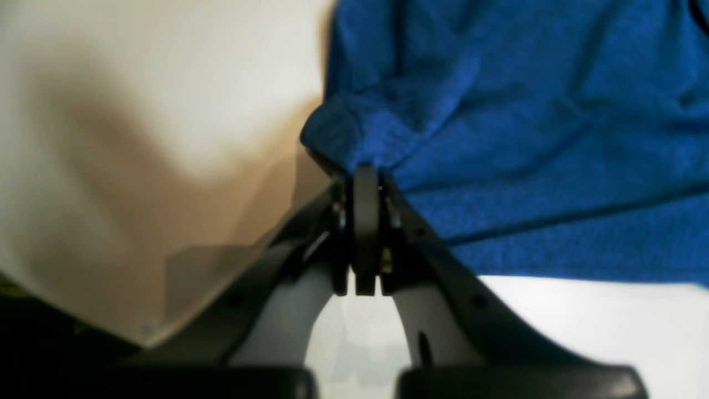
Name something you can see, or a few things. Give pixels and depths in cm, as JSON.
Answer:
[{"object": "t-shirt", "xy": [525, 144], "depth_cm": 15.1}]

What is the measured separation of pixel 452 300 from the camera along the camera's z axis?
63 mm

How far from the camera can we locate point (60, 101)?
0.579 feet

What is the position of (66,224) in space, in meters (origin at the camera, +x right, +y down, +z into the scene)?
(-0.169, 0.013, 0.171)

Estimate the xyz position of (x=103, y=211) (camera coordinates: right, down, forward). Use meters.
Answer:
(-0.146, 0.005, 0.169)

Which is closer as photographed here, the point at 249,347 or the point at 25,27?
the point at 249,347

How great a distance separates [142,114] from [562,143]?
0.750ft

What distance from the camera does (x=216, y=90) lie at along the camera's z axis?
16.7 cm

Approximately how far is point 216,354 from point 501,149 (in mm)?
148

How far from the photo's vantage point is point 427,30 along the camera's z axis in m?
0.159

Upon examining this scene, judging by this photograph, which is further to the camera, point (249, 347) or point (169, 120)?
point (169, 120)

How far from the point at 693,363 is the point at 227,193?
260 millimetres

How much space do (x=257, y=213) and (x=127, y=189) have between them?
7.9 centimetres

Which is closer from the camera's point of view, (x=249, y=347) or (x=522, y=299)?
(x=249, y=347)

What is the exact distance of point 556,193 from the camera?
0.149 meters

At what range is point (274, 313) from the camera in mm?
65

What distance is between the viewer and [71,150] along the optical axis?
0.572ft

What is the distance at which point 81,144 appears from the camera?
174mm
